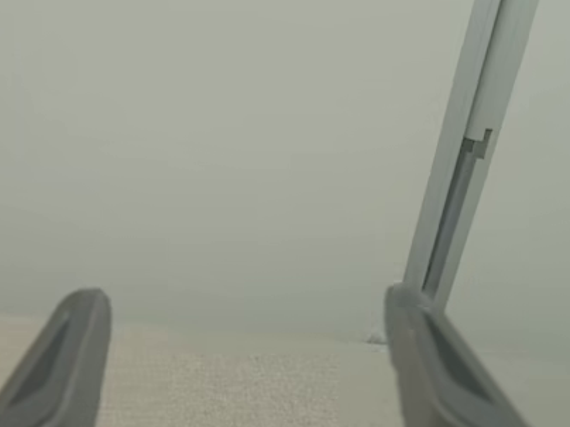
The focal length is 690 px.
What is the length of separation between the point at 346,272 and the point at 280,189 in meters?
0.129

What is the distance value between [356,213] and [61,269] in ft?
1.067

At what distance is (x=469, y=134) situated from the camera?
2.593 ft

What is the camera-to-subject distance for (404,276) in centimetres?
81.1

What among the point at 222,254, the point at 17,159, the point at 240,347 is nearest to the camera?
the point at 240,347

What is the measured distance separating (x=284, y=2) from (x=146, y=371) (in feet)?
1.367

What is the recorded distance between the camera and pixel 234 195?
73.6 cm

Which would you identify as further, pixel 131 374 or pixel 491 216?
pixel 491 216

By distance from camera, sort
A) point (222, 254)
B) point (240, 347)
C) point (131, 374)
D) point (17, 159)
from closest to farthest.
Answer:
point (131, 374) < point (240, 347) < point (17, 159) < point (222, 254)

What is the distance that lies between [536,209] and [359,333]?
25.6cm

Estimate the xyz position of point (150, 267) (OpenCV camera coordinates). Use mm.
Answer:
(-145, 58, 737)

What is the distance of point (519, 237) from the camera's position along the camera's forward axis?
2.741ft

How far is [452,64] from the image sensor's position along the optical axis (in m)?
0.749

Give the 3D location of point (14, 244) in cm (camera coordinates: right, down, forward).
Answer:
(-27.8, 3.2, 69.9)

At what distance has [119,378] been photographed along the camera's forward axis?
0.406 metres

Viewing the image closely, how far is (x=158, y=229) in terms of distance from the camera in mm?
727

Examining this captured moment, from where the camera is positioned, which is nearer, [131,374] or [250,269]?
[131,374]

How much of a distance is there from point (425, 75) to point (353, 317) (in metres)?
0.285

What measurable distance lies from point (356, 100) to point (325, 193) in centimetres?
10.4

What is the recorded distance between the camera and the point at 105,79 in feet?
2.207

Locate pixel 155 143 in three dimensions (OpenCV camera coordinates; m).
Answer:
(-0.130, -0.071, 0.701)

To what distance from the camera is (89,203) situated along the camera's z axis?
70.3cm
